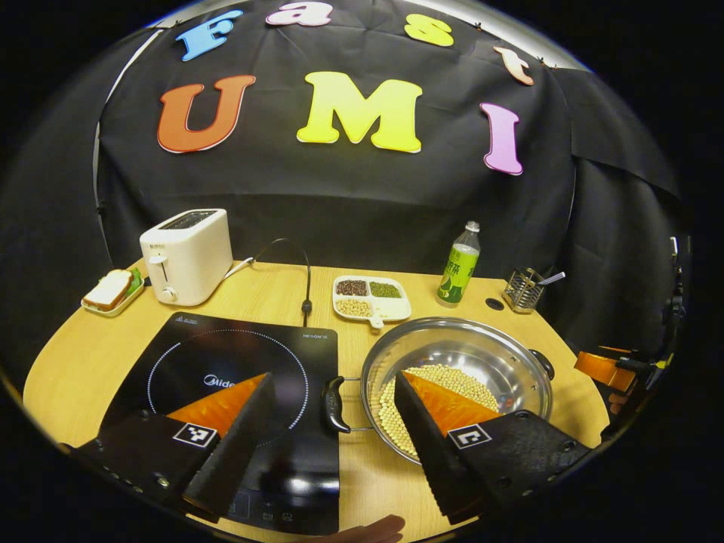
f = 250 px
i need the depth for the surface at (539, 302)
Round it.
0.76 m
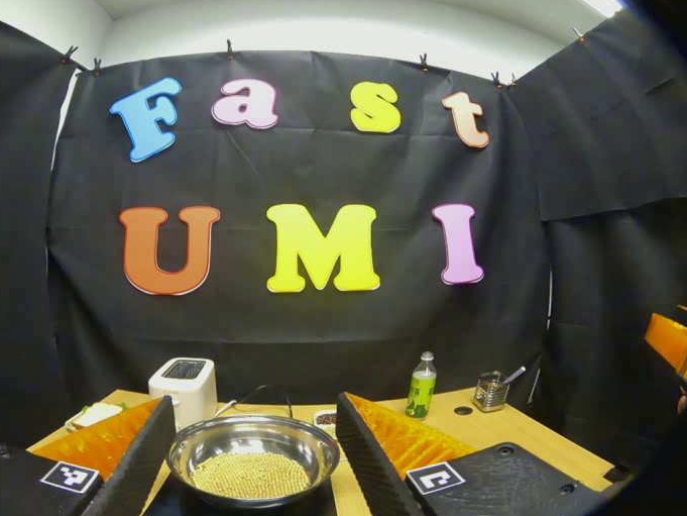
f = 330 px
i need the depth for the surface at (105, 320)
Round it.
0.76 m
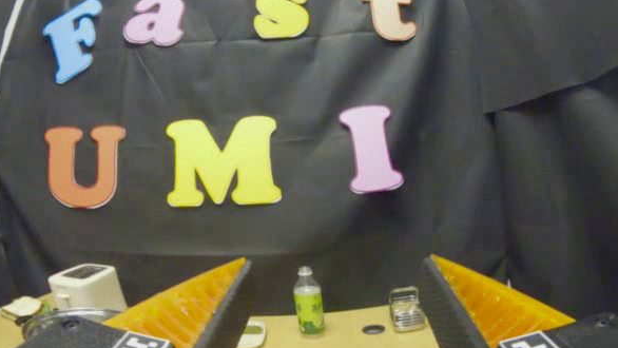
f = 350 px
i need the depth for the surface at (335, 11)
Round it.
1.13 m
